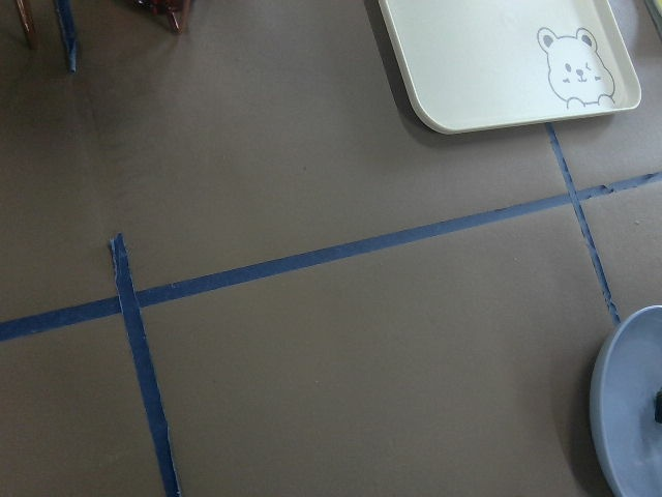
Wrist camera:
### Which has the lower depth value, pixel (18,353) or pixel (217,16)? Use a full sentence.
Between pixel (18,353) and pixel (217,16), the one that comes first in depth is pixel (18,353).

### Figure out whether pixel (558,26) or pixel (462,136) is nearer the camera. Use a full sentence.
Out of pixel (462,136) and pixel (558,26), closest to the camera is pixel (462,136).

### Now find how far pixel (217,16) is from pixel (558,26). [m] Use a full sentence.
Pixel (558,26) and pixel (217,16) are 0.359 metres apart.

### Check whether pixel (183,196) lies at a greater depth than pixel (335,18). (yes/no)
No

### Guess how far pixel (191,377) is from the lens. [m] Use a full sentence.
Along the camera's viewing axis, pixel (191,377) is 0.286 metres out.

